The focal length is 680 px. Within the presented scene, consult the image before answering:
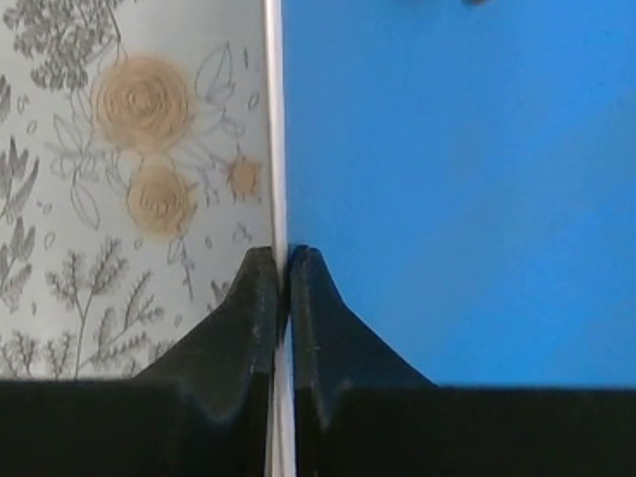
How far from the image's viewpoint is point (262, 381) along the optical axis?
8.0cm

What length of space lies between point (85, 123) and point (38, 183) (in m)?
0.032

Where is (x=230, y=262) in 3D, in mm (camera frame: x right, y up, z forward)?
(-38, -10, 296)

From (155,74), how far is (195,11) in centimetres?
3.2

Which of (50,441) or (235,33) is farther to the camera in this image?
(235,33)

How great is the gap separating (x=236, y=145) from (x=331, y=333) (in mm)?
205

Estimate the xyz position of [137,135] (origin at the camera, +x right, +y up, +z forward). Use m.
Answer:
(-0.077, 0.044, 0.283)

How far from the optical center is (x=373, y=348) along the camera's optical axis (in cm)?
9.1

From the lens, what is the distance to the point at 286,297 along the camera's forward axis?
0.128 metres

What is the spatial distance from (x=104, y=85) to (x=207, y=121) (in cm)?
4.6

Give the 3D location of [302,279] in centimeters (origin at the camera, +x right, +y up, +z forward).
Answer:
(-0.3, -0.7, 12.1)

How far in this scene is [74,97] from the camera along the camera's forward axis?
0.276 metres

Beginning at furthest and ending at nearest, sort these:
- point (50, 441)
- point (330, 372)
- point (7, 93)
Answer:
point (7, 93), point (330, 372), point (50, 441)

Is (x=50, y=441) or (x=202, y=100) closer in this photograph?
(x=50, y=441)

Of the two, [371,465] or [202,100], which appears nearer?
[371,465]

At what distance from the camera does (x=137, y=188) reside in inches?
11.23

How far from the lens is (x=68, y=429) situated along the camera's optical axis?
3.3cm

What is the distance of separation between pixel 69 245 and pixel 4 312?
0.127ft

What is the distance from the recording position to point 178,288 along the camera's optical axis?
0.961 ft

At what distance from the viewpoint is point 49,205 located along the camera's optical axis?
28.0 cm

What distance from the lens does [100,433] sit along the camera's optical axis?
33 millimetres

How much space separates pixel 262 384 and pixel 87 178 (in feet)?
0.738

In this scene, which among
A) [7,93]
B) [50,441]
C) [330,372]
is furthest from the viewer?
[7,93]
